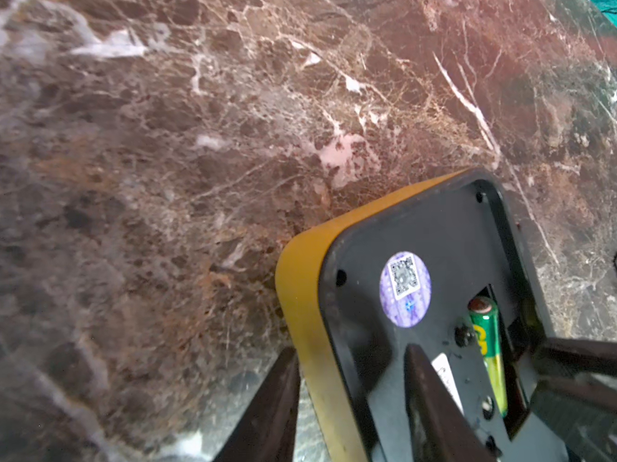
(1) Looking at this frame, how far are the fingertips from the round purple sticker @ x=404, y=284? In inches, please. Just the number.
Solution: 1.1
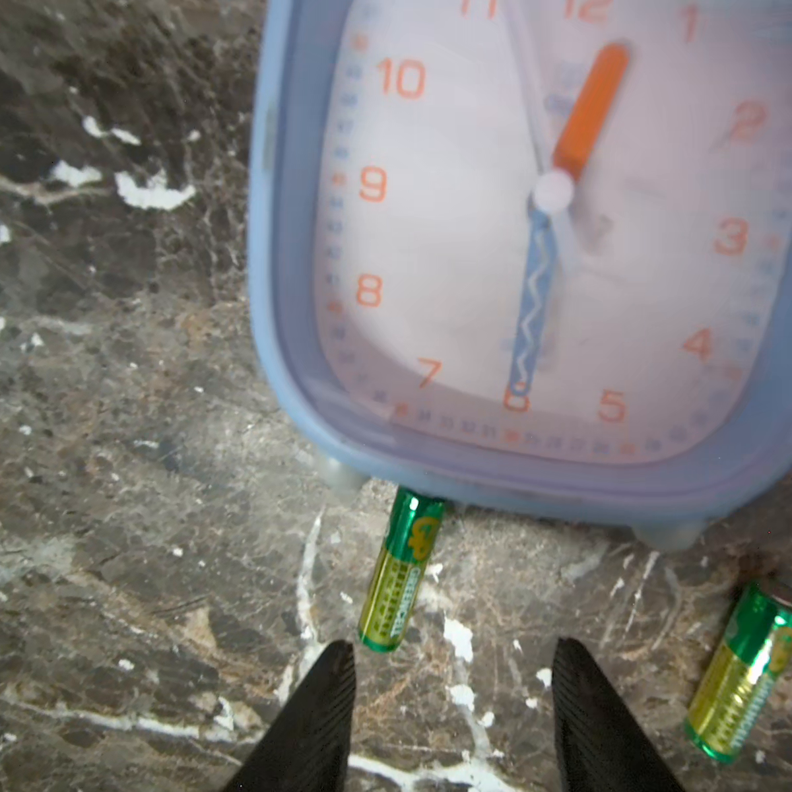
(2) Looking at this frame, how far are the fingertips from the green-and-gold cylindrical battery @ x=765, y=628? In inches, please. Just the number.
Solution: 3.2
